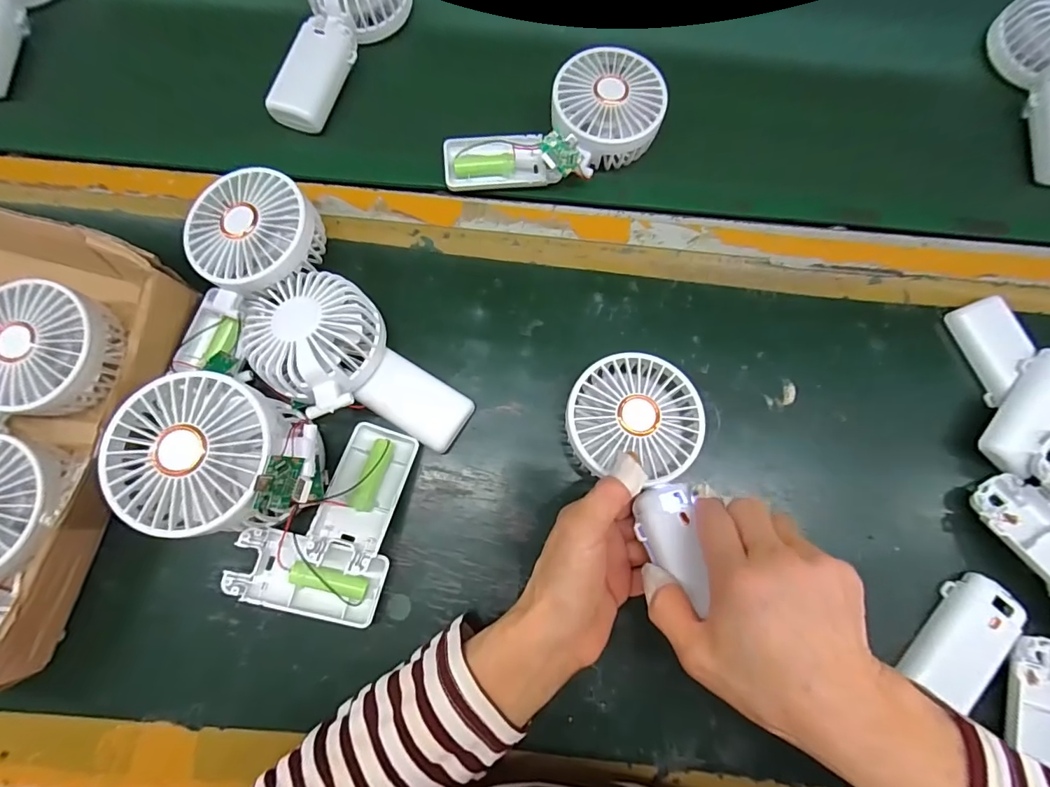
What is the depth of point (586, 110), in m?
0.350
